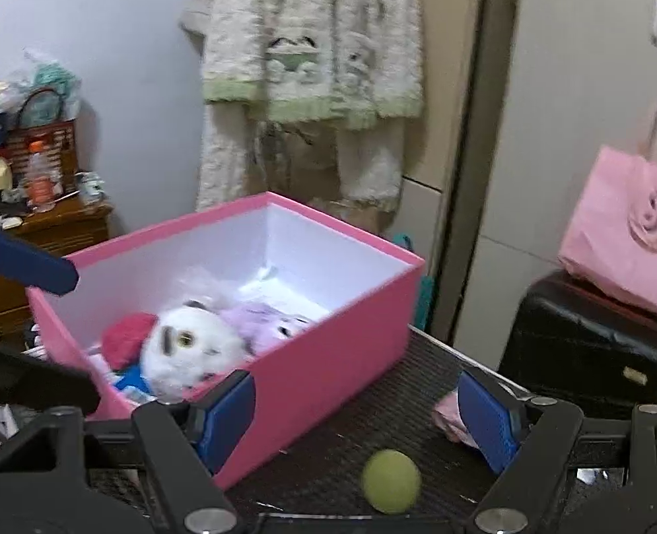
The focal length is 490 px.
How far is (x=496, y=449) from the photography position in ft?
0.332

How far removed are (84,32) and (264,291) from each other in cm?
117.8

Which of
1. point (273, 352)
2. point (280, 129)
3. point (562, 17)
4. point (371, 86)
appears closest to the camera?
point (273, 352)

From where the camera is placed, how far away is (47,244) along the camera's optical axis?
3.499ft

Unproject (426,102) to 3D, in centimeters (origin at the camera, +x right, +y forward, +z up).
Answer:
(26.1, 126.4, 44.5)

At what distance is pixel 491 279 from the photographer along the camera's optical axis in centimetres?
116.9

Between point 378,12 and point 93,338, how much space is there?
1.007 metres

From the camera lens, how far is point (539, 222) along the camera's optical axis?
40.99 inches

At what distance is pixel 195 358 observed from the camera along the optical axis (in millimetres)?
313

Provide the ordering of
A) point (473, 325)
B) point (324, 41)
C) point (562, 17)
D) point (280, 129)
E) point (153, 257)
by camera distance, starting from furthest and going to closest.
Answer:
1. point (280, 129)
2. point (473, 325)
3. point (324, 41)
4. point (562, 17)
5. point (153, 257)

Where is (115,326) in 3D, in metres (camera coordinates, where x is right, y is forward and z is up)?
(-0.192, 0.414, -0.053)

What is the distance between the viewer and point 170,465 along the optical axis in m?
0.072

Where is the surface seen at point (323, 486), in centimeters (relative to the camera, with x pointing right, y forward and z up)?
(-0.5, 34.0, -16.2)

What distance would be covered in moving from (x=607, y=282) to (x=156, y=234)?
0.792 m

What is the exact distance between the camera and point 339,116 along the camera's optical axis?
1.101 m

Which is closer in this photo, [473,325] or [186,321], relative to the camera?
[186,321]

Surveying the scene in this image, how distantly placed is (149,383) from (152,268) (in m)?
0.156

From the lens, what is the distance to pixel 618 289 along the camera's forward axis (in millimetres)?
819

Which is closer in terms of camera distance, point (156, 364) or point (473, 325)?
point (156, 364)

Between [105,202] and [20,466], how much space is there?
1212 mm

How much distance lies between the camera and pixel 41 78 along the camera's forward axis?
3.600 feet

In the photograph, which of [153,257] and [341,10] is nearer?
[153,257]

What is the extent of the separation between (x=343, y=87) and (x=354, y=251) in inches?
28.79
